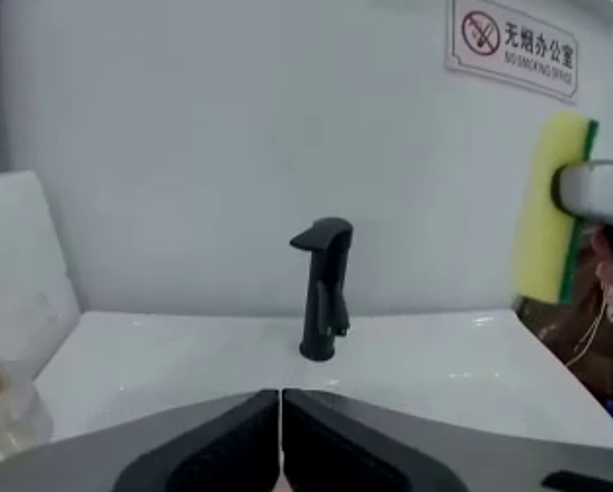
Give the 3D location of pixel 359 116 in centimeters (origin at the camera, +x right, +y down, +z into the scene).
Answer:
(7.0, -16.7, 36.4)

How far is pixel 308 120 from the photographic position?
35.9 centimetres

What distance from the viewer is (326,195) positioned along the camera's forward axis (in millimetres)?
393

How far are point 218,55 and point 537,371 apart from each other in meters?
0.60

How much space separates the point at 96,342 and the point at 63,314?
0.252 feet

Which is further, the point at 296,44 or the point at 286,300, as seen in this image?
the point at 286,300

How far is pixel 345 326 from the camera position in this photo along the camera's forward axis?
248mm

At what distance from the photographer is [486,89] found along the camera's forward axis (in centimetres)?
36.3

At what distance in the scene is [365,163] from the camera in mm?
385

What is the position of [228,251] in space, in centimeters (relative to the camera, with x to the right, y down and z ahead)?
(-11.0, 0.8, 40.4)

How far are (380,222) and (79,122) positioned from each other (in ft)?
1.46

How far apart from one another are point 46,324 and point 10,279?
85mm

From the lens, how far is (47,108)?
306 mm

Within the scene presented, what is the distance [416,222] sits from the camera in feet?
1.38

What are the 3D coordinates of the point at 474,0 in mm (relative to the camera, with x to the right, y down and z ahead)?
(243, -340, 319)

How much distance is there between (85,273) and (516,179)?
0.69m

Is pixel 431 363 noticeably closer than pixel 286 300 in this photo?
Yes

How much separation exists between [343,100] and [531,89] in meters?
0.30

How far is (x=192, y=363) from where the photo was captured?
1.100 feet

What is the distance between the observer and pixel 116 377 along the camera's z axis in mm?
296

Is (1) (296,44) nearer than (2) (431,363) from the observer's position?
Yes
